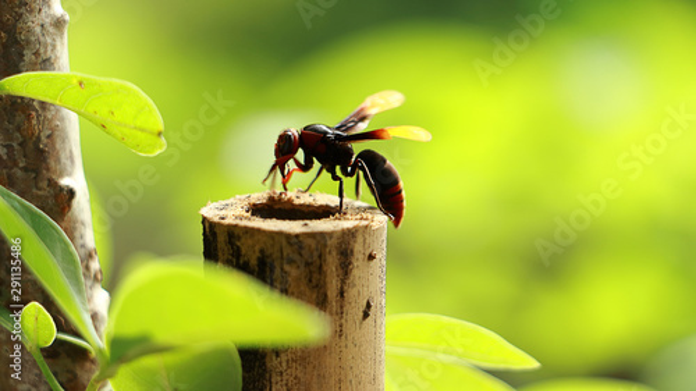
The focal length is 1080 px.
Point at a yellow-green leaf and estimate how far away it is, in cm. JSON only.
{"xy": [453, 341], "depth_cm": 13.6}
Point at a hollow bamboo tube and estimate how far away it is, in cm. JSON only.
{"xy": [312, 278], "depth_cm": 11.9}
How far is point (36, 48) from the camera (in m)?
0.130
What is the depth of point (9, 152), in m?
0.131
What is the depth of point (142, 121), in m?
0.122
